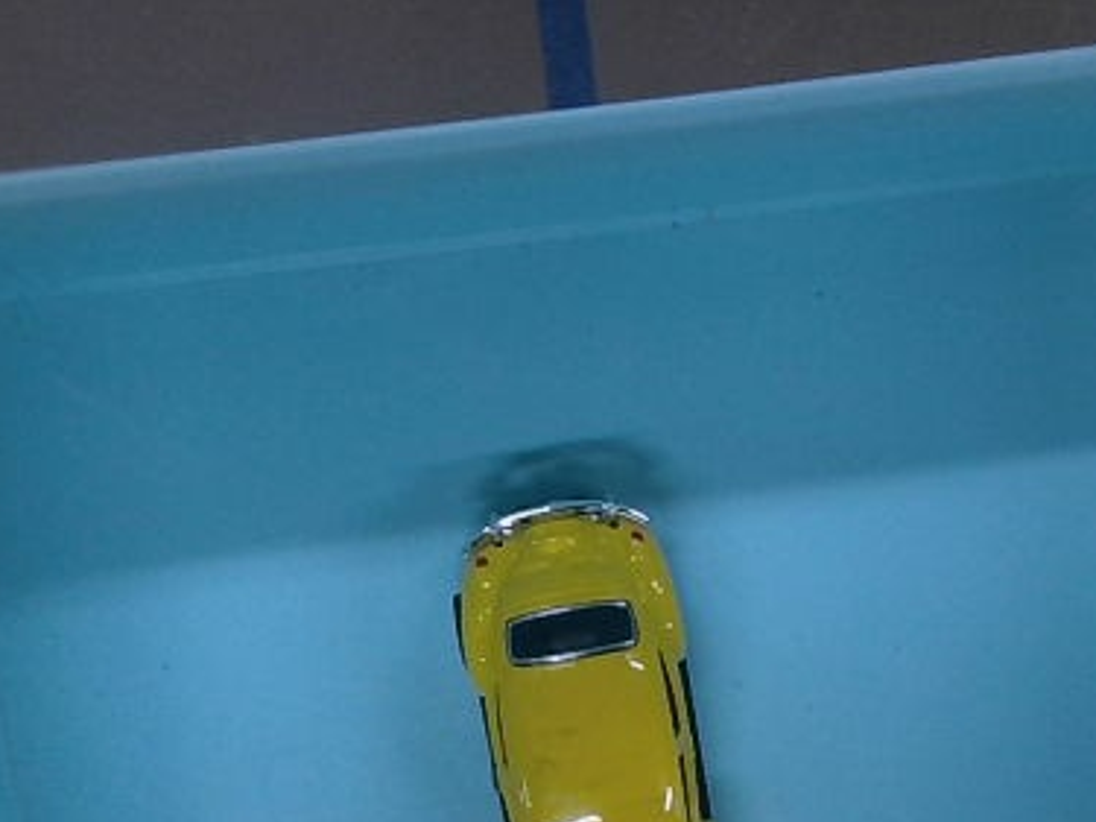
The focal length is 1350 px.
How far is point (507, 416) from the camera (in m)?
0.290
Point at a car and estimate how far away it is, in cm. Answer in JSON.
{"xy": [571, 621], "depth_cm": 26.6}
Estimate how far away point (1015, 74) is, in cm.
18.6
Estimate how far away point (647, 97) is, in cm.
27.8
